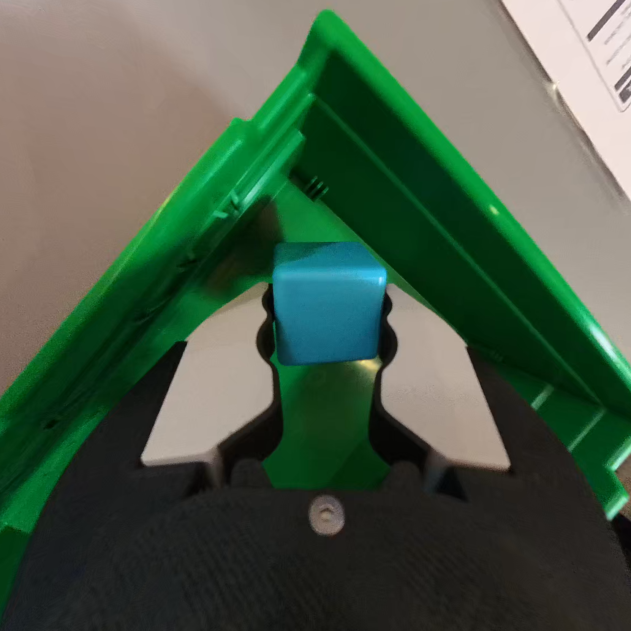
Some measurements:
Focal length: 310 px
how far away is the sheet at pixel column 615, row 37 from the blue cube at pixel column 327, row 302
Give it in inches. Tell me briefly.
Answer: About 10.4 inches, straight-line.
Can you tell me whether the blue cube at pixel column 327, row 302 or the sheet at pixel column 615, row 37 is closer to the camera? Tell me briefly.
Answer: The blue cube, it seems.
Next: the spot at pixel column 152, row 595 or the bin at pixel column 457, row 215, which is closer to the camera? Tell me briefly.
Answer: The spot at pixel column 152, row 595, by the look of it.
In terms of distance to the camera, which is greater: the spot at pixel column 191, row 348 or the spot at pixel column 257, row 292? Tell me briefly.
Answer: The spot at pixel column 257, row 292 is further away.
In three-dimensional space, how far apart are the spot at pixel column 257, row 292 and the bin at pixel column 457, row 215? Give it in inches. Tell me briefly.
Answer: Somewhere around 3.0 inches.
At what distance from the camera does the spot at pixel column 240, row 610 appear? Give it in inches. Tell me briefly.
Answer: 1.7 inches.
